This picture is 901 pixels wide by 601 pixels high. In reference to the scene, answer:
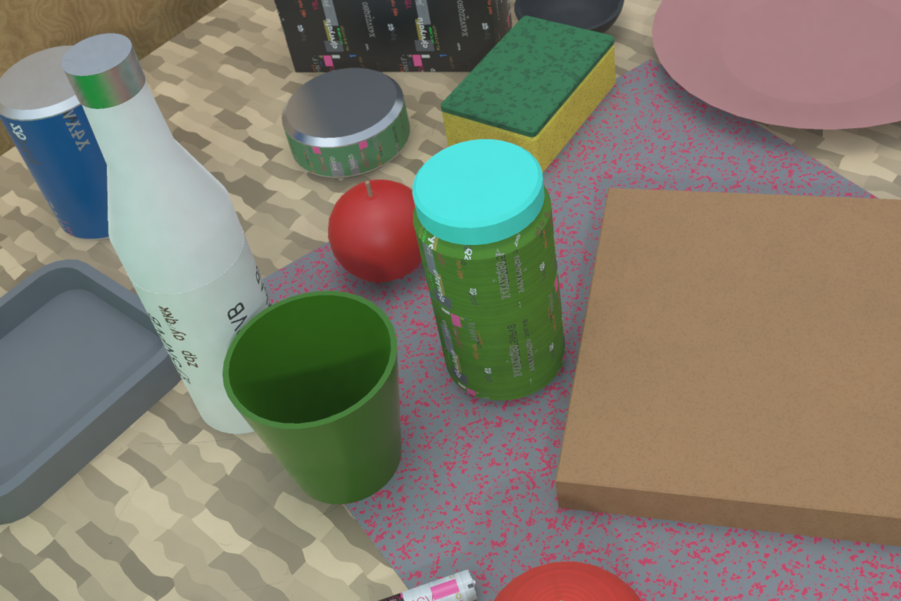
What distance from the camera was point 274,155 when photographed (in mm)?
770

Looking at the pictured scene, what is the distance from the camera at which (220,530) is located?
1.854ft

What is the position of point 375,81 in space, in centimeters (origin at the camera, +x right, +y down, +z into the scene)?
(-5.2, -15.1, 75.3)

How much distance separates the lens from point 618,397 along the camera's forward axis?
1.815 feet

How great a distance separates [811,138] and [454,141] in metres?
0.232

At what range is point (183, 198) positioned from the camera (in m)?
0.497

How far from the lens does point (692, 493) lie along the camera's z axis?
1.673 ft

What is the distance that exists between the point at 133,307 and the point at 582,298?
26.8cm

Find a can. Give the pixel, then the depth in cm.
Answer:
(346, 122), 72.6 cm

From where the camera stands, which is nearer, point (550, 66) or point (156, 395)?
point (156, 395)

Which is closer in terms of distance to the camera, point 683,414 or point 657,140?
point 683,414

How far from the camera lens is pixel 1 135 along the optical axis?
848 millimetres

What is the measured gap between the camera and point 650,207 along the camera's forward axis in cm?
64.3

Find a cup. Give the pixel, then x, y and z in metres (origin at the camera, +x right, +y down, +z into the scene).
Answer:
(319, 381), at (-0.070, 0.043, 0.583)

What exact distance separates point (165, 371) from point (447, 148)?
8.62 inches

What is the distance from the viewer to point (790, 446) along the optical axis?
52.0cm

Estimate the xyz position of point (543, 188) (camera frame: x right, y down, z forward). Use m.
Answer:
(0.044, -0.053, 0.517)

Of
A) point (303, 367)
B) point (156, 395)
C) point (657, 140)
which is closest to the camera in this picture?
point (303, 367)

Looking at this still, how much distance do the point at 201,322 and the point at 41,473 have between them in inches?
5.29
